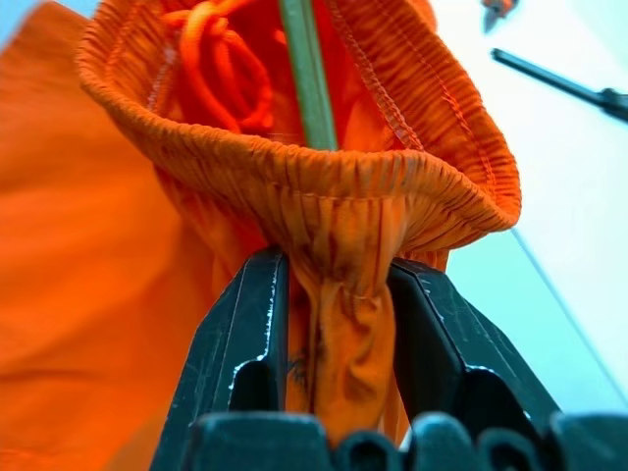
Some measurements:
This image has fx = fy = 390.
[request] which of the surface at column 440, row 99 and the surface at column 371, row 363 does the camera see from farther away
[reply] The surface at column 440, row 99.
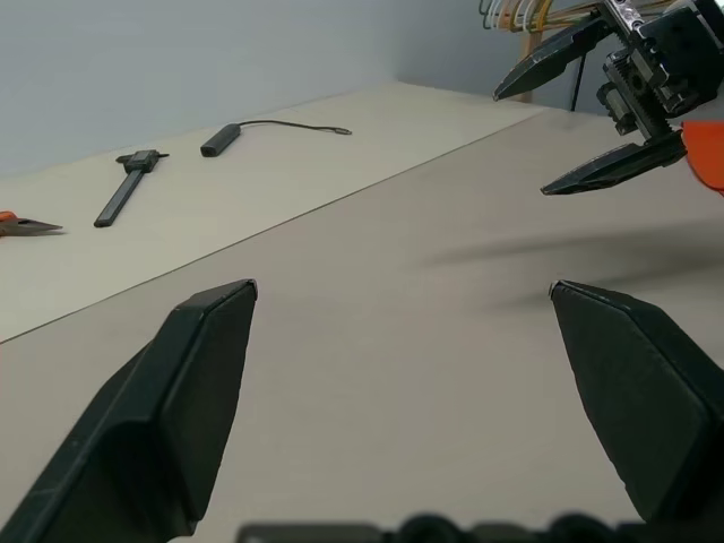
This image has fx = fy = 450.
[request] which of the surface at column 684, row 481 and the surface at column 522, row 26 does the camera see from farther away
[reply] The surface at column 522, row 26.
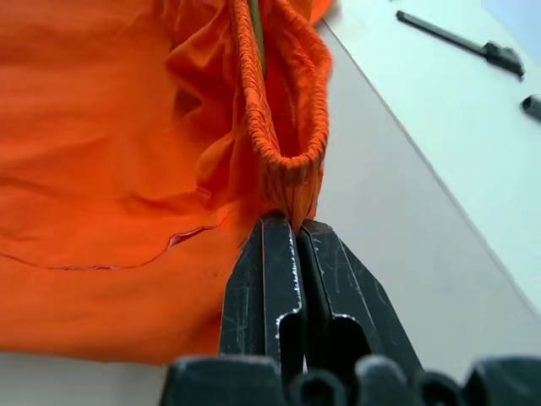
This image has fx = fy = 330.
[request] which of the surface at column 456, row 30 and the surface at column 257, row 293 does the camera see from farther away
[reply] The surface at column 456, row 30.
